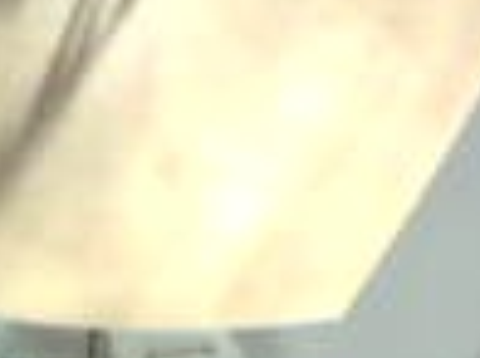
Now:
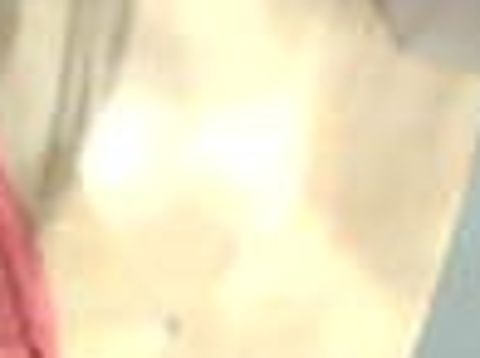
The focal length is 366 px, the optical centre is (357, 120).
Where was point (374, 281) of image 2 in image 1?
out of view
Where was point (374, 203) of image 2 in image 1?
out of view
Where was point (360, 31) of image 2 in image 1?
out of view
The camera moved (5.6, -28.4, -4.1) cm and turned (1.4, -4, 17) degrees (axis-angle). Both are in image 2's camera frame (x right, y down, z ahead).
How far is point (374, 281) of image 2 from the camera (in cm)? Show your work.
Match in image 1: out of view, so can't triangulate
Depth ≈ 28.3 cm
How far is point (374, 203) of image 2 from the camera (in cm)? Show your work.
Match in image 1: out of view, so can't triangulate
Depth ≈ 26.2 cm
